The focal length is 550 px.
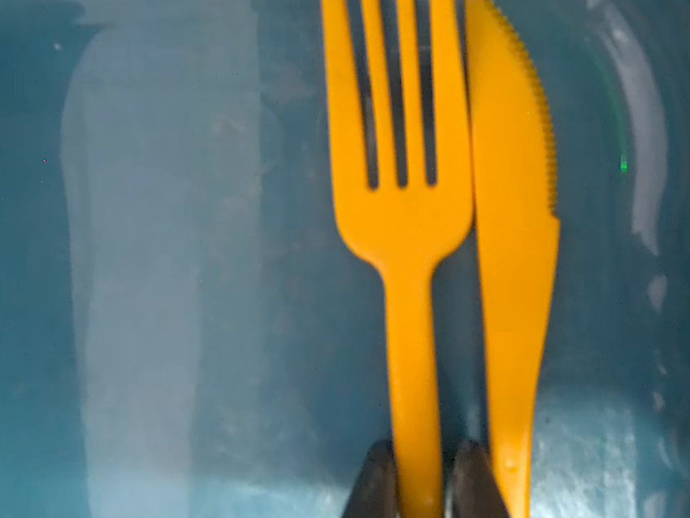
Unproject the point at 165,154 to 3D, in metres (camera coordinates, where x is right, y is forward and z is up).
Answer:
(-0.029, 0.095, 0.017)

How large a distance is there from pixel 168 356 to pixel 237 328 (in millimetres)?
13

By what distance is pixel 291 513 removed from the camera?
0.357ft

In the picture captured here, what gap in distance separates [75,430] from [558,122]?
0.096 m

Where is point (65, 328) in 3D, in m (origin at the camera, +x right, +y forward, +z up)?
(-0.046, 0.105, -0.010)

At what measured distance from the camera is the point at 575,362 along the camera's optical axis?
0.297ft

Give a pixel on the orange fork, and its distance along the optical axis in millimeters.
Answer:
(401, 223), 87 millimeters

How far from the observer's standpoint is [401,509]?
0.094 meters

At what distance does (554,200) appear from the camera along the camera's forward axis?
84mm

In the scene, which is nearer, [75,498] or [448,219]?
[448,219]

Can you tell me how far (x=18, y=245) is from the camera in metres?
0.102

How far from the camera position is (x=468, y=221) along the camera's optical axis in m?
0.085

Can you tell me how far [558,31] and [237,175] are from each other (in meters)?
0.056

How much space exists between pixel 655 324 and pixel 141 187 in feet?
0.283

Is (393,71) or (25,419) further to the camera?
(25,419)

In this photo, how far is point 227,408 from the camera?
0.105m

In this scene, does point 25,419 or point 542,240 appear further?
point 25,419

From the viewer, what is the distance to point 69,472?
0.112 m
